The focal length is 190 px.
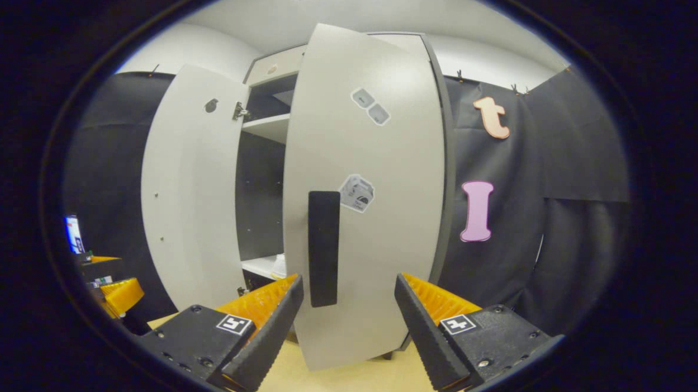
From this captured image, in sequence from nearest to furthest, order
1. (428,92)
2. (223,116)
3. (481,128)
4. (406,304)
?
(406,304)
(428,92)
(223,116)
(481,128)

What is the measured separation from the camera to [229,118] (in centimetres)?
37.9

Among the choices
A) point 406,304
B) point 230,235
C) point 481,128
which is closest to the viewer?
point 406,304

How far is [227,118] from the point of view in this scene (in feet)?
1.220

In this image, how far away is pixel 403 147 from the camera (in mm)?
286

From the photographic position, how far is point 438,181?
0.955ft

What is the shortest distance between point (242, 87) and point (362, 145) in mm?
435

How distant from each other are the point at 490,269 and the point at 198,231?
1161 mm

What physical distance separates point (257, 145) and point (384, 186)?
436 millimetres

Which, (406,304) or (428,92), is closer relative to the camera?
(406,304)

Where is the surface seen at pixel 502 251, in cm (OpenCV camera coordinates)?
(76.5, 29.6, 66.6)

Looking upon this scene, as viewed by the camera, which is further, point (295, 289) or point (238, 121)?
point (238, 121)

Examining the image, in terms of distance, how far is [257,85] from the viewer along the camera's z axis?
0.419 m

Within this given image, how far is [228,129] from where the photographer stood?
0.385 m

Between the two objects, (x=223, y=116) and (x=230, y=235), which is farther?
(x=230, y=235)

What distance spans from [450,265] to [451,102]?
0.933m

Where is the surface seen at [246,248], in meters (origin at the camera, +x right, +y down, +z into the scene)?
(-0.301, 0.173, 0.477)

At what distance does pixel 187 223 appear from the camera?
288 millimetres

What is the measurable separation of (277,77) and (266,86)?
0.206 feet

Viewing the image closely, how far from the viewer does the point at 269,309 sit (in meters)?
0.086

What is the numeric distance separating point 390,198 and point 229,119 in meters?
0.447

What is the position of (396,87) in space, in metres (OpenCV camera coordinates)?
(0.085, -0.224, 0.281)

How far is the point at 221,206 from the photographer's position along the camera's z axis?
39.1 cm
